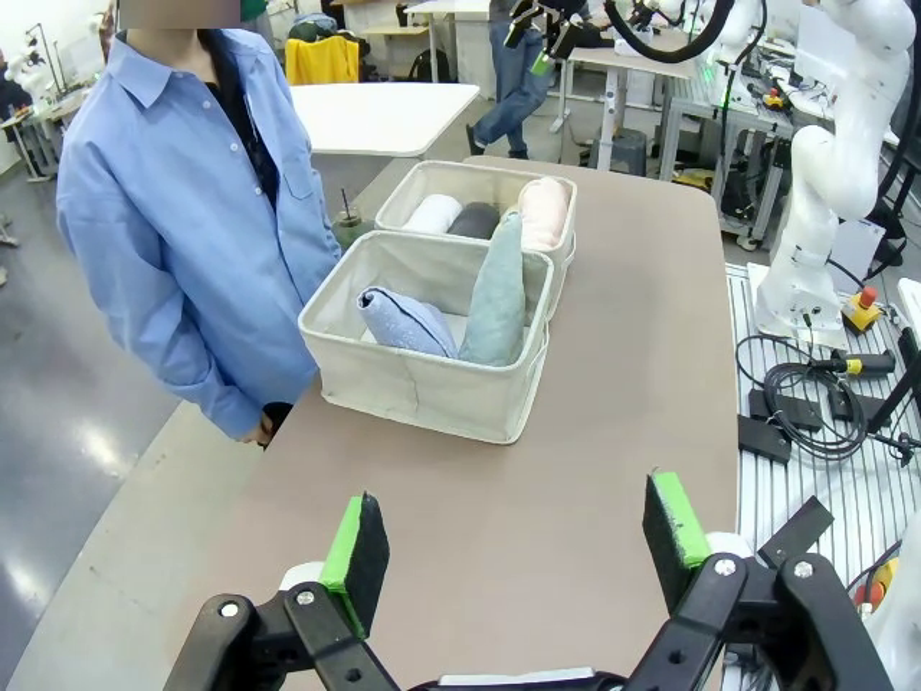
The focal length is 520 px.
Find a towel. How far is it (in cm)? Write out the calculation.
Position in the image: (494, 337)
Edge pixels: (475, 283), (524, 294)
Size in pixels = sqrt((524 - 475)^2 + (294 - 283)^2) = 50 px
Actual size ≈ 6.4 cm
Distance from the camera = focal length * actual size / size in pixels = 520 * 6.4 / 50 = 66.6 cm
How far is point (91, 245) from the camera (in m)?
0.55
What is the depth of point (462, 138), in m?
3.46
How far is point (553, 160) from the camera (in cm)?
327.9
